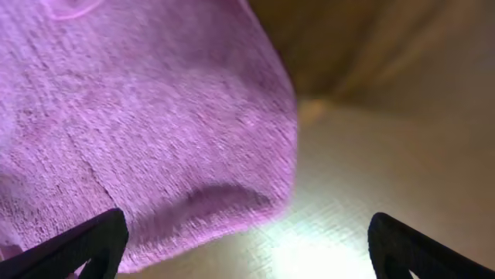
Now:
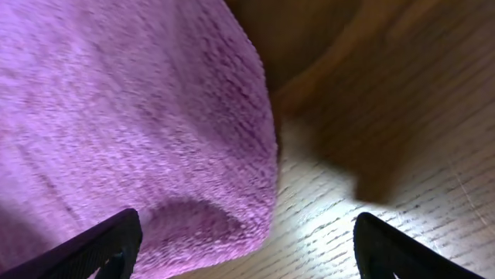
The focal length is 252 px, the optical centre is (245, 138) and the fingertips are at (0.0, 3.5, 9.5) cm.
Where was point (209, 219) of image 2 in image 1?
[243, 198]
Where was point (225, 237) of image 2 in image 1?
[258, 209]
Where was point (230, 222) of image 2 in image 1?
[261, 199]
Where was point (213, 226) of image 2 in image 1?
[248, 203]
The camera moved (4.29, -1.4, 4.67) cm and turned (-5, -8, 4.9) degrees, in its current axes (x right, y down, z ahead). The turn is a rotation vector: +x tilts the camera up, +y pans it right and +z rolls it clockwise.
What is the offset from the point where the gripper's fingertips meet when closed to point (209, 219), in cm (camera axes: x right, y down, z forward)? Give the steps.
Same point in image 1: (243, 198)
Lens distortion: small
With the camera's turn undone = (243, 198) rotated by (5, 8, -4.9) degrees = (282, 174)
Shift in x = 282 - 209 = 73 px
Pixels from centre = 282 - 245 = 37 px
Depth = (focal length · move right - pixels from centre · move ahead) / shift = (252 · 4.29 - 37 · 4.67) / 73 = (1081.08 - 172.79) / 73 = 908.29 / 73 = 12.4 cm
Right of the camera = (x - centre x) · depth / focal length = (209 - 245) · 12.4 / 252 = -1.8 cm
Down from the camera = (y - centre y) · depth / focal length = (219 - 138) · 12.4 / 252 = 4.0 cm
From the fingertips = (right, down, depth) - fingertips = (-1.8, 4.0, 12.4) - (0.0, 3.5, 9.5) = (-1.8, 0.5, 2.9) cm
Between the fingers? no
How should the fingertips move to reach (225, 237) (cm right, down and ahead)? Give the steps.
Same point in image 1: (258, 209)
Lens distortion: small
With the camera's turn undone = (258, 209) rotated by (5, 8, -4.9) degrees = (298, 184)
Shift in x = 298 - 225 = 73 px
Pixels from centre = 298 - 245 = 53 px
Depth = (focal length · move right - pixels from centre · move ahead) / shift = (252 · 4.29 - 53 · 4.67) / 73 = (1081.08 - 247.51) / 73 = 833.57 / 73 = 11.4 cm
Right of the camera = (x - centre x) · depth / focal length = (225 - 245) · 11.4 / 252 = -0.9 cm
Down from the camera = (y - centre y) · depth / focal length = (237 - 138) · 11.4 / 252 = 4.5 cm
From the fingertips = (right, down, depth) - fingertips = (-0.9, 4.5, 11.4) - (0.0, 3.5, 9.5) = (-0.9, 1.0, 1.9) cm
Between the fingers? maybe
